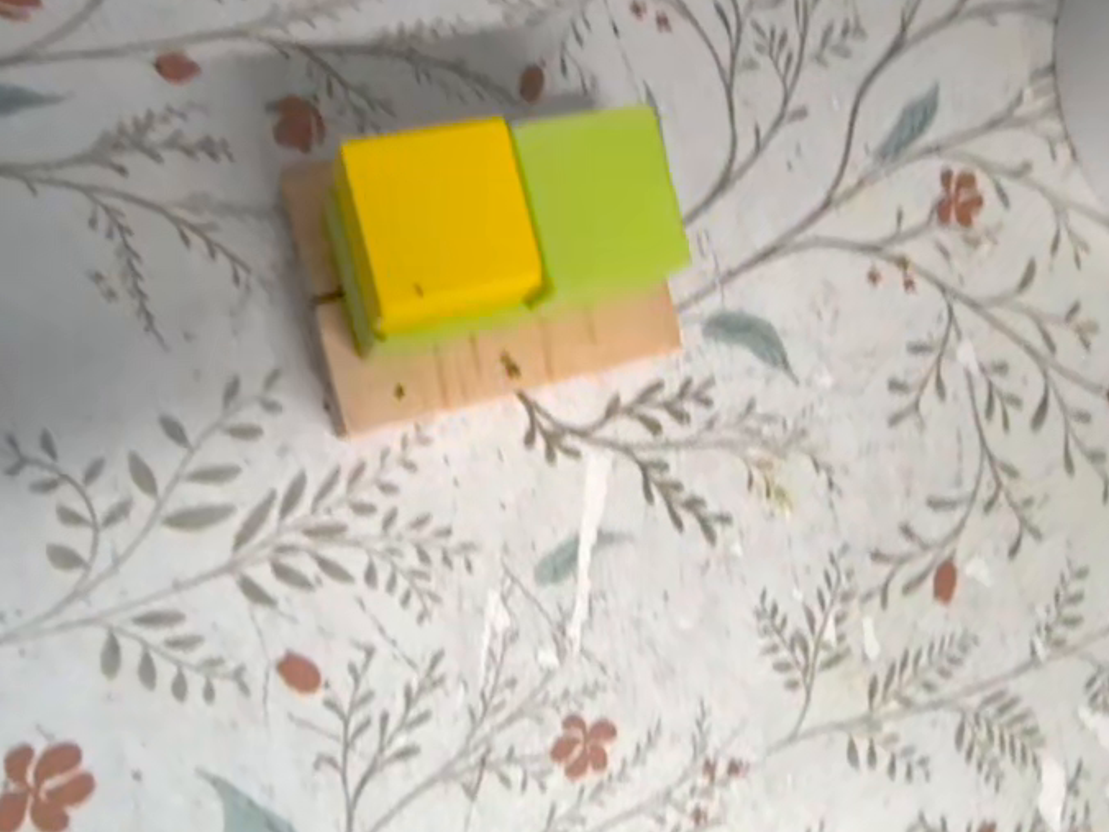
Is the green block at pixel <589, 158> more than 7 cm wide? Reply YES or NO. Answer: NO
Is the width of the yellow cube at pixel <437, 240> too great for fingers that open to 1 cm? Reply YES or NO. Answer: YES
